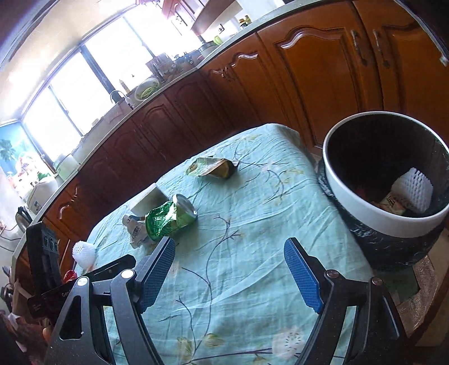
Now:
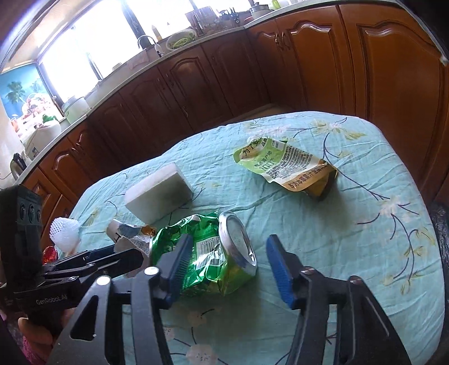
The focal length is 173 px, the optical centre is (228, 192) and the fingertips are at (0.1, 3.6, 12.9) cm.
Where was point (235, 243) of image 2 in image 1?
[181, 203]
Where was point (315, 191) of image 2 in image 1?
[223, 174]
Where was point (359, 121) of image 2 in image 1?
[265, 127]
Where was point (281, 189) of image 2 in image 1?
[209, 180]
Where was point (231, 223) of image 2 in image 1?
[180, 197]
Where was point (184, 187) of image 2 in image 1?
[162, 195]
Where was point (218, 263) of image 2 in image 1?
[174, 212]
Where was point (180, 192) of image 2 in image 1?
[160, 198]
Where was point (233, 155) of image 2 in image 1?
[185, 172]
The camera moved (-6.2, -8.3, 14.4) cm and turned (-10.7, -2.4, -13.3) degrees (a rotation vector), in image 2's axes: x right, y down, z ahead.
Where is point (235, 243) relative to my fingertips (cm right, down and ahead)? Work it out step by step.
Same point in image 1: (181, 203)
Lens distortion: small
With the camera's turn undone = (181, 203) rotated by (10.7, 2.4, 13.3) degrees = (191, 161)
Shift in y = 161 − 243 = -82 px
Pixels from centre = 161 − 192 = -31 px
Depth = (focal length × move down − pixels from centre × move ahead) ÷ shift = (173 × (-8.3) − (-31) × 14.4) ÷ (-82) = (-1435.9 − (-446.4)) ÷ (-82) = -989.5 ÷ (-82) = 12.1 cm
Right of the camera ≈ 0.6 cm
Down from the camera ≈ 3.7 cm
Offset = (right, down, depth) − fingertips = (0.6, 3.7, 12.1) − (0.1, 3.6, 12.9) = (0.5, 0.1, -0.8) cm
Between the fingers? yes
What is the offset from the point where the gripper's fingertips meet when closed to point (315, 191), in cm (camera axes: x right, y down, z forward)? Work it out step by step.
Same point in image 1: (223, 174)
Lens distortion: too large to triangulate
Depth ≈ 14.1 cm
Right of the camera ≈ 7.9 cm
Down from the camera ≈ -0.1 cm
Offset = (right, down, depth) − fingertips = (7.9, -0.1, 14.1) − (0.1, 3.6, 12.9) = (7.8, -3.7, 1.2) cm
Between the fingers? no
